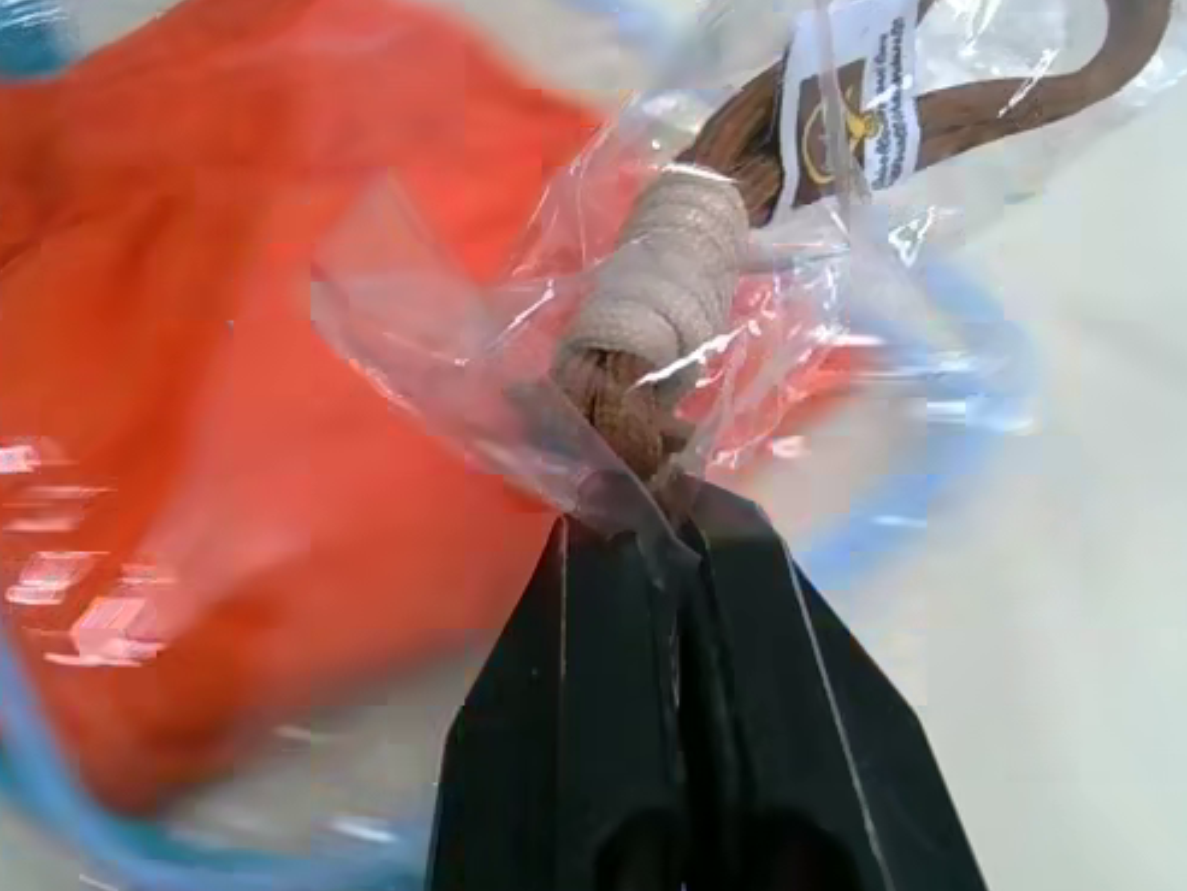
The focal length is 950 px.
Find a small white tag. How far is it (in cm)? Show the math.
Pixel: (872, 25)
Edge pixels: (783, 93), (913, 93)
Size in the image = 913 - 783 = 130 px
True size ~ 1.5 cm
Distance = focal length * true size / size in the image = 950 * 1.5 / 130 = 11.0 cm
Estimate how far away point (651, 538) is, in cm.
7.9
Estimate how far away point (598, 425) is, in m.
0.09
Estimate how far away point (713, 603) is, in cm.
6.9
